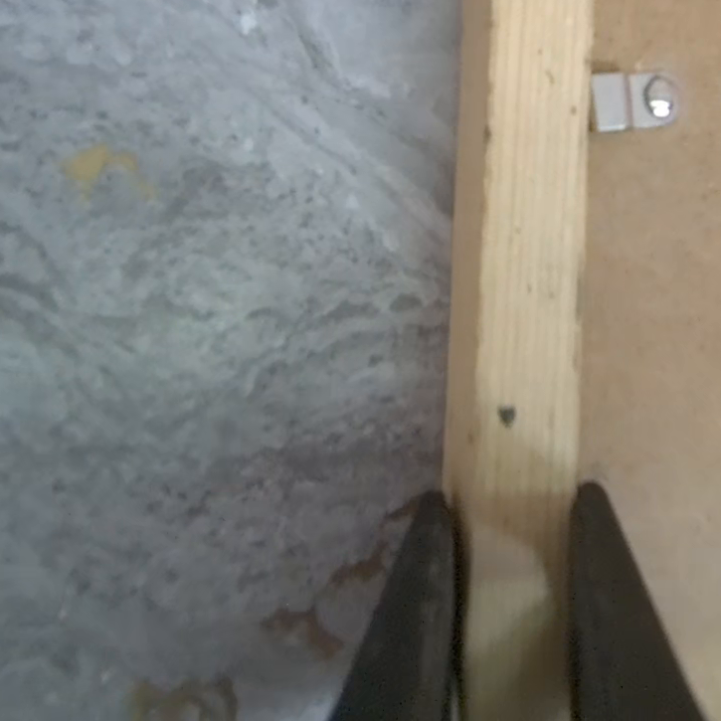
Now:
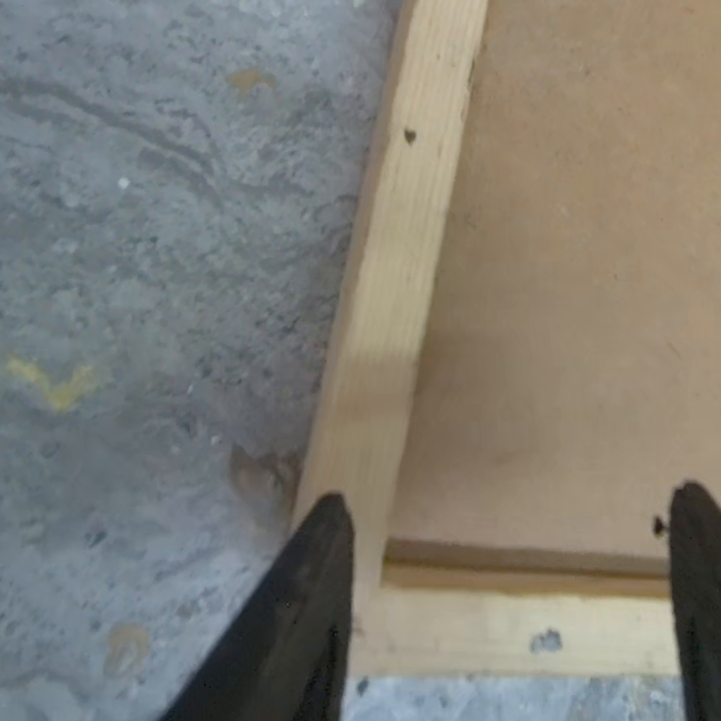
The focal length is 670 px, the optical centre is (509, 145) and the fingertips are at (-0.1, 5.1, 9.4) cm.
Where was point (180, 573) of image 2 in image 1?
out of view
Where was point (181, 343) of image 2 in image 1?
[41, 553]
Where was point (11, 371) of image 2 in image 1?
out of view
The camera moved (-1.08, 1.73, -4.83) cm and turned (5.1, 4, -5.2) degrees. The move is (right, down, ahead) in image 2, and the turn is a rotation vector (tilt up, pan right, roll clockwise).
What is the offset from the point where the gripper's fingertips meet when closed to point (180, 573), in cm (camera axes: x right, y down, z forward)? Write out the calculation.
Match in image 1: out of view, so can't triangulate
Depth by eye ≈ 12.7 cm
Right of the camera ≈ -6.2 cm
Down from the camera ≈ 7.6 cm
From the fingertips = (right, down, depth) - fingertips = (-6.2, 7.6, 12.7) - (-0.1, 5.1, 9.4) = (-6.1, 2.5, 3.3) cm
Between the fingers? no
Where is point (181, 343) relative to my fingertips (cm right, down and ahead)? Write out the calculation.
Match in image 1: (41, 553)
Lens distortion: small
With the camera's turn undone = (41, 553) rotated by (-5.1, -4, 5.2) degrees = (-108, 614)
Shift in x = -108 - 181 = -289 px
Pixels from centre = -108 - 509 = -617 px
Depth = (focal length × move right - pixels from centre × move ahead) / shift = (670 × (-1.08) - (-617) × (-4.83)) / (-289) = (-723.6 - 2980.11) / (-289) = -3703.71 / (-289) = 12.8 cm
Right of the camera ≈ -6.2 cm
Down from the camera ≈ 3.5 cm
From the fingertips = (right, down, depth) - fingertips = (-6.2, 3.5, 12.8) - (-0.1, 5.1, 9.4) = (-6.1, -1.6, 3.4) cm
Between the fingers? no
